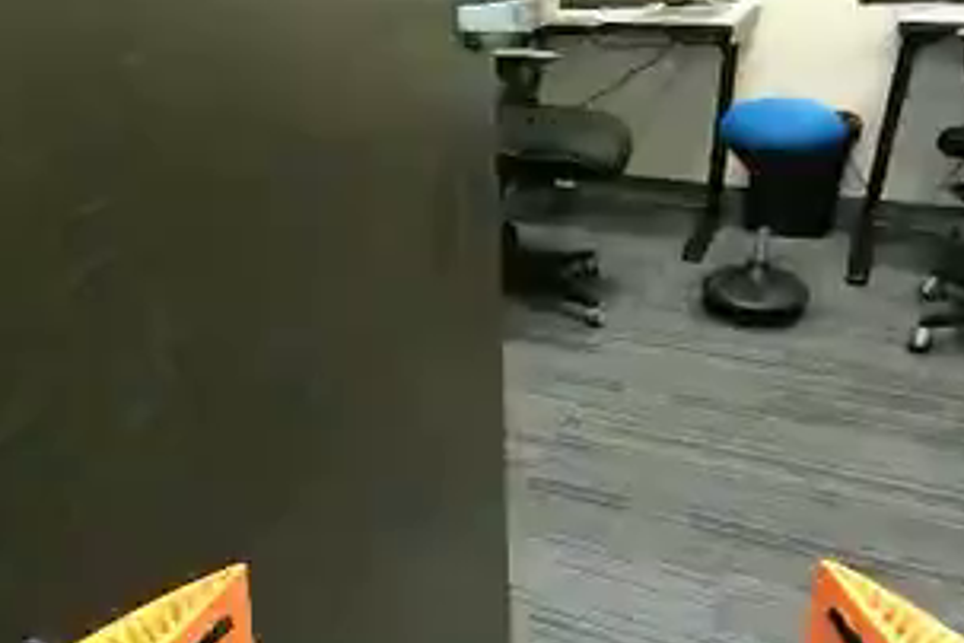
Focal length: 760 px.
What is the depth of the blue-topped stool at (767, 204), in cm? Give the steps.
Physical span: about 60.1 cm
Opposite edges: (734, 319), (798, 99)
Span in the image = sqrt((798 - 734)^2 + (319 - 99)^2) = 229 px
Depth = focal length * physical span / span in the image = 760 * 60.1 / 229 = 199.5 cm
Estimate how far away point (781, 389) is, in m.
1.95
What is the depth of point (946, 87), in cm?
260.1
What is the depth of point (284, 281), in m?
0.35
